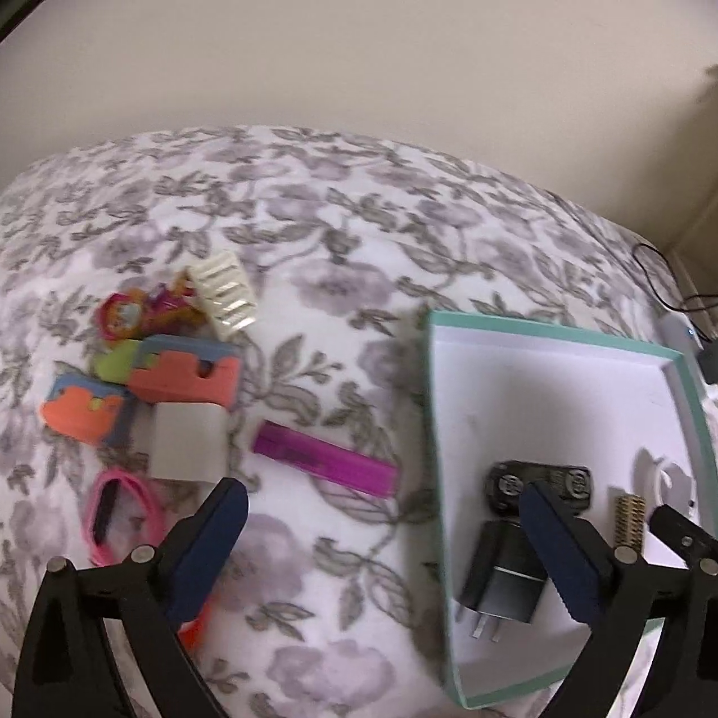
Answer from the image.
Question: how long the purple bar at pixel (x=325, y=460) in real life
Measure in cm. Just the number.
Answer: 8.0

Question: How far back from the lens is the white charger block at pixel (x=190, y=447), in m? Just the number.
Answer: 0.154

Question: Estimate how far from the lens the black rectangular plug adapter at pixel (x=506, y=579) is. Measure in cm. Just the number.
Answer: 14.6

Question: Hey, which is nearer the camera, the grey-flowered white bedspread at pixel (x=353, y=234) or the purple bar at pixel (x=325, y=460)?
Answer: purple bar

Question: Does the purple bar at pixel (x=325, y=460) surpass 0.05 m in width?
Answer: no

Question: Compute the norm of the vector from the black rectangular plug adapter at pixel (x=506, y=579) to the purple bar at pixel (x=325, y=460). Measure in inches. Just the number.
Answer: 4.5

